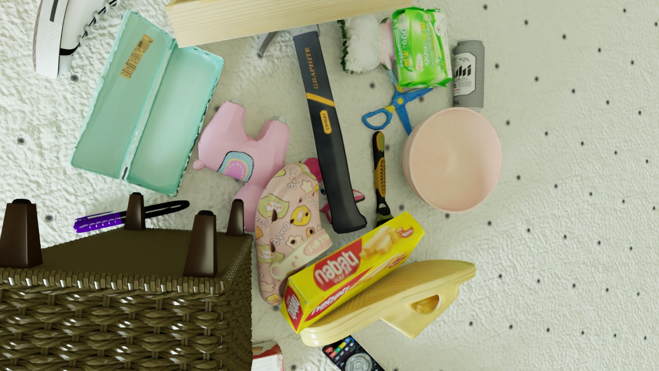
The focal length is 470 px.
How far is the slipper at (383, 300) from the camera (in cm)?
66.5
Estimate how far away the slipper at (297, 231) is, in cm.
58.6
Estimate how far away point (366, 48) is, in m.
0.638
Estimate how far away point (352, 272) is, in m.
0.598
